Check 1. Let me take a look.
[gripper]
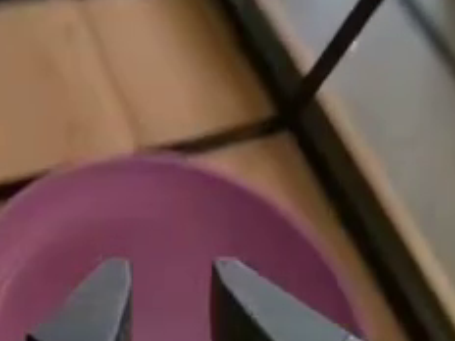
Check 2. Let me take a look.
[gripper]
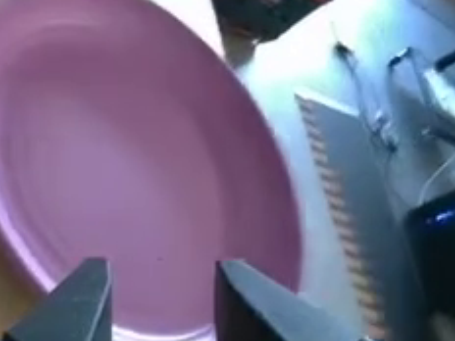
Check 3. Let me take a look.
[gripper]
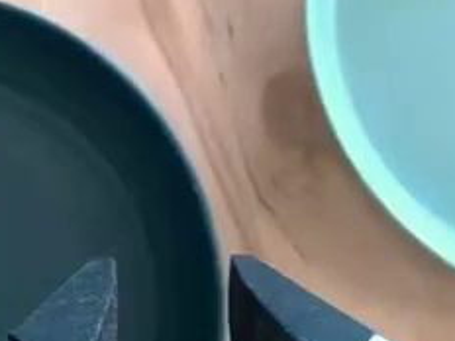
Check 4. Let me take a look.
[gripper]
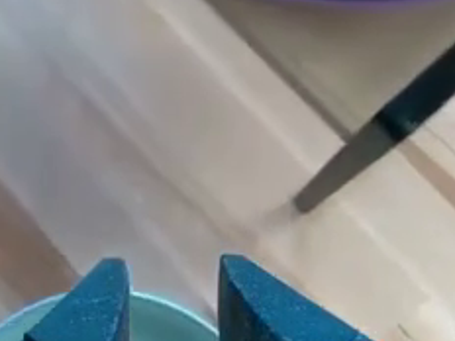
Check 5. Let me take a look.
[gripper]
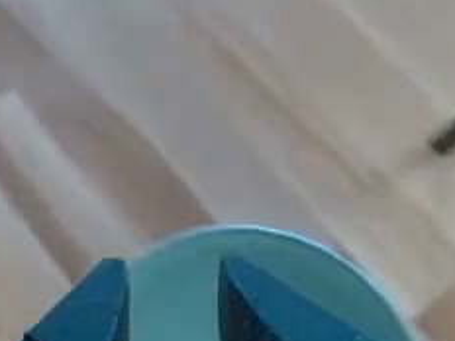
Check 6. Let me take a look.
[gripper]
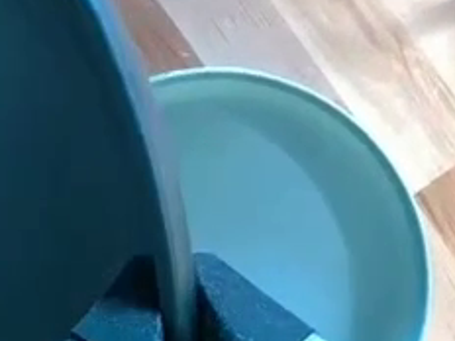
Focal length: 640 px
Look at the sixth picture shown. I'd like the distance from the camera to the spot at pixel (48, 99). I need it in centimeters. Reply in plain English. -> Looking through the camera, the spot at pixel (48, 99) is about 11.9 cm away.
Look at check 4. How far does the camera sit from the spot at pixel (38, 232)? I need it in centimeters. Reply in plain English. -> Looking through the camera, the spot at pixel (38, 232) is about 35.2 cm away.
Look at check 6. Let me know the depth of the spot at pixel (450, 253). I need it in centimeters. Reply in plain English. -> From where the picture was taken, the spot at pixel (450, 253) is about 31.8 cm away.
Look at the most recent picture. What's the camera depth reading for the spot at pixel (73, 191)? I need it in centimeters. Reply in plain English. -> The depth of the spot at pixel (73, 191) is 12.0 cm.
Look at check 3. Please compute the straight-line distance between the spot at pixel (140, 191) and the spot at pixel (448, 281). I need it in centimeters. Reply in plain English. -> Measured point to point, the spot at pixel (140, 191) and the spot at pixel (448, 281) are 10.1 cm apart.
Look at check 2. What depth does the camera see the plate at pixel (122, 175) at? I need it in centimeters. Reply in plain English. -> The camera depth at the plate at pixel (122, 175) is 30.2 cm.
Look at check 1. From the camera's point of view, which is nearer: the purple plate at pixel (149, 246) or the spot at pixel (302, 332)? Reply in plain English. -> Of the purple plate at pixel (149, 246) and the spot at pixel (302, 332), the shallower in depth is the spot at pixel (302, 332).
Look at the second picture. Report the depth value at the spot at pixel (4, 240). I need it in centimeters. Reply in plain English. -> Along the camera's viewing axis, the spot at pixel (4, 240) is 21.3 cm out.
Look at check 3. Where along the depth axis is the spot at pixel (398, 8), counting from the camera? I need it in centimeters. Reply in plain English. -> The spot at pixel (398, 8) has a depth from the camera of 21.9 cm.
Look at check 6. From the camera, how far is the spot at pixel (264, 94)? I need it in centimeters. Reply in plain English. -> The estimated depth of the spot at pixel (264, 94) from the camera is 29.9 cm.
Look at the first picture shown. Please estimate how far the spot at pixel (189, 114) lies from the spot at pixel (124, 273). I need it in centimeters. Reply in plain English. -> In the real scene, the spot at pixel (189, 114) and the spot at pixel (124, 273) are separated by 28.7 cm, point to point.
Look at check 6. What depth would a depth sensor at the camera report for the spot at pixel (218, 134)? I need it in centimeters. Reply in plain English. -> The z-distance from the camera to the spot at pixel (218, 134) is 30.5 cm.
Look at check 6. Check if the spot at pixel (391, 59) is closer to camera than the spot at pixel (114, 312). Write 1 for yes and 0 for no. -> 0
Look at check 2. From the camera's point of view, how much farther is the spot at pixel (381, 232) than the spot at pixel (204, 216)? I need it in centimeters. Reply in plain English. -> From the viewpoint, the spot at pixel (381, 232) is farther than the spot at pixel (204, 216) by approximately 252.9 cm.
